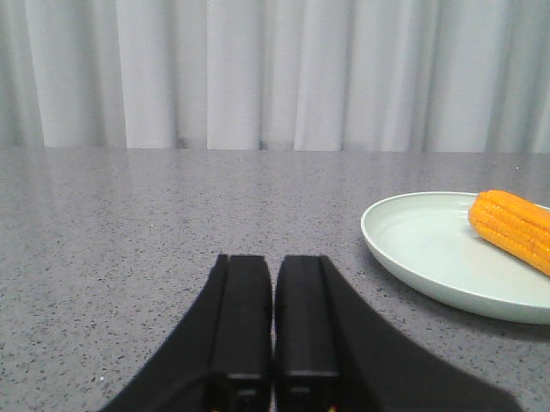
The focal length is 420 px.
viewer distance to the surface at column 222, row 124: 27.6 in
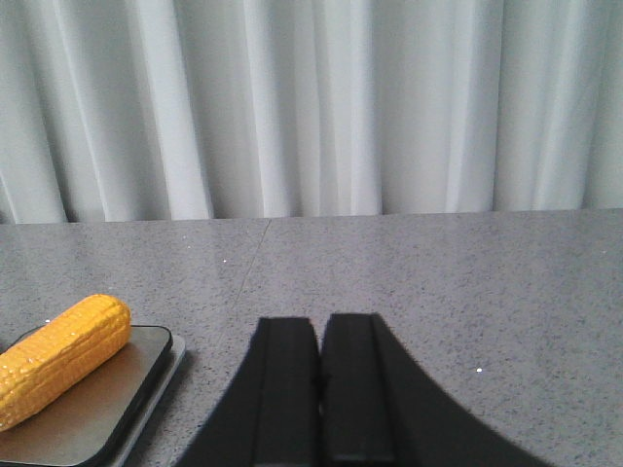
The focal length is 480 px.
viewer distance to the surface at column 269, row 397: 3.0 in
